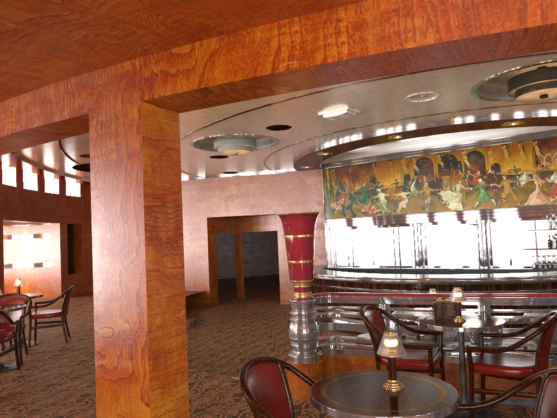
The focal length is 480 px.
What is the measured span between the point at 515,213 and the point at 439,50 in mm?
9207

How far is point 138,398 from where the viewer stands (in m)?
2.13

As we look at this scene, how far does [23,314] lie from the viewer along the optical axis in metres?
6.35

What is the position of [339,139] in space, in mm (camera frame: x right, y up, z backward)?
(1145, 1436, -9106)

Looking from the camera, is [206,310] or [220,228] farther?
[220,228]

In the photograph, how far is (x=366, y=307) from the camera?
405 centimetres

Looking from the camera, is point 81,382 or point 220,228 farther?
point 220,228

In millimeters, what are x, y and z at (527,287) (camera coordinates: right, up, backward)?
(3903, -1119, -7565)

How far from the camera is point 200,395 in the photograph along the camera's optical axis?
441 centimetres

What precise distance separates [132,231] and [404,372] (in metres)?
1.48

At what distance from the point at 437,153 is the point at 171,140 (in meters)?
9.47

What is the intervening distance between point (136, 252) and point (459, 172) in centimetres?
964

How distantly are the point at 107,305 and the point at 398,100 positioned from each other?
17.6ft

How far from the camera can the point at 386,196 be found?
11.6 meters

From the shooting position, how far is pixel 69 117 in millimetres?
2399

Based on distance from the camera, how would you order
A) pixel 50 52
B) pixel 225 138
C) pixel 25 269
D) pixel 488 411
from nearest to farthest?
1. pixel 50 52
2. pixel 488 411
3. pixel 225 138
4. pixel 25 269

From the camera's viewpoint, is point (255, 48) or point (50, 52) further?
point (50, 52)

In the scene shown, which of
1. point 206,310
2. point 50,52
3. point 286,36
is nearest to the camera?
point 286,36

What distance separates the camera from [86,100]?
234 cm

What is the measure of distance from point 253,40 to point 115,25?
529 millimetres

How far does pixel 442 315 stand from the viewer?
3.81 metres

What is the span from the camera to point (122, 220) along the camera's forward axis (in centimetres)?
220

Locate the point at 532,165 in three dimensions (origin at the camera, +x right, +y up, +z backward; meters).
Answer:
(5.11, 1.01, -9.70)
